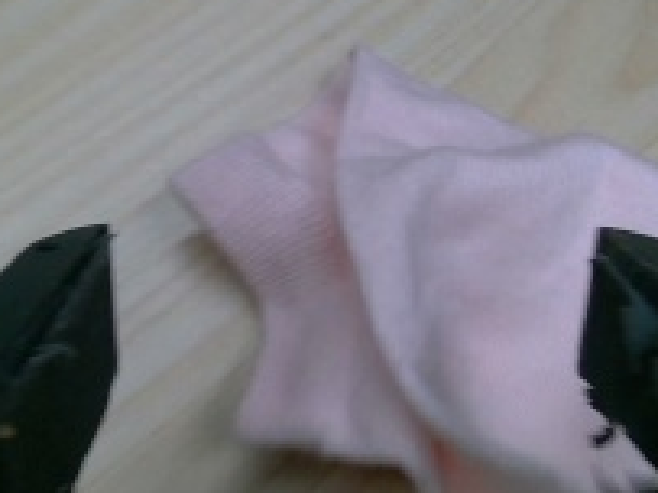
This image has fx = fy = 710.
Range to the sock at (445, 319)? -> 13.0 centimetres
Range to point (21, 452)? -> 6.6 centimetres
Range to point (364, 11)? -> 17.8 centimetres
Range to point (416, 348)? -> 11.0 centimetres
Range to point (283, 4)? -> 17.6 centimetres
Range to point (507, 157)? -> 13.4 centimetres
